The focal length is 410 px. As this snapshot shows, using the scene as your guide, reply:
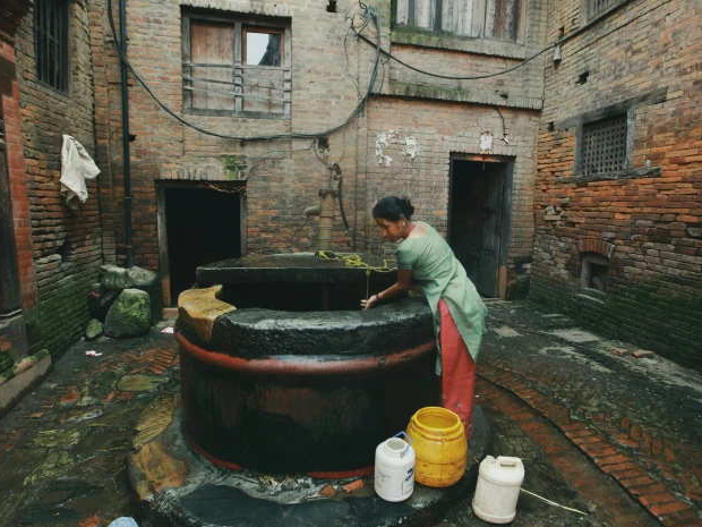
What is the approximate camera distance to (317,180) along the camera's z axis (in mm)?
7241

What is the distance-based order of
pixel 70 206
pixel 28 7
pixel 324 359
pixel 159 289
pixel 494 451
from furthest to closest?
pixel 159 289 > pixel 70 206 > pixel 28 7 > pixel 494 451 > pixel 324 359

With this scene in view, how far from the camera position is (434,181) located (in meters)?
7.71

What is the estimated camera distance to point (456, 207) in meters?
9.72

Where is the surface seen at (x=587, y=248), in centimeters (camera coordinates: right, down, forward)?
(384, -23, 664)

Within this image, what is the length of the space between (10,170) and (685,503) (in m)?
6.58

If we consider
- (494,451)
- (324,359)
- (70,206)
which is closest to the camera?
(324,359)

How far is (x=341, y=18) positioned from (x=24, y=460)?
726 centimetres

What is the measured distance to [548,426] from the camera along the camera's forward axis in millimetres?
3743

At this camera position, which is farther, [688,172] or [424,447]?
[688,172]

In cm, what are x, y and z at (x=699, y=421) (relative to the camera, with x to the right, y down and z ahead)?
(322, 146, 373)

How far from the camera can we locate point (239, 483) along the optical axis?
2.69 meters

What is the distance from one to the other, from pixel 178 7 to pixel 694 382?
8720 millimetres

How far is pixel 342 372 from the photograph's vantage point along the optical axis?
2539 millimetres

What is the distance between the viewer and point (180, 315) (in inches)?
120

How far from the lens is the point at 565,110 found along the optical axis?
731cm

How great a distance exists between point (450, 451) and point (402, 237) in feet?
4.99

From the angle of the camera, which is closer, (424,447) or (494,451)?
(424,447)

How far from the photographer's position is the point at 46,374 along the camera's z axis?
190 inches

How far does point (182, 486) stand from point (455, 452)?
1777 mm

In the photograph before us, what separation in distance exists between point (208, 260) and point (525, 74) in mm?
7988

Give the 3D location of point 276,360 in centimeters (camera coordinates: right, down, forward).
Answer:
(-46, 60, 253)

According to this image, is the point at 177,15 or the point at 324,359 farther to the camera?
the point at 177,15
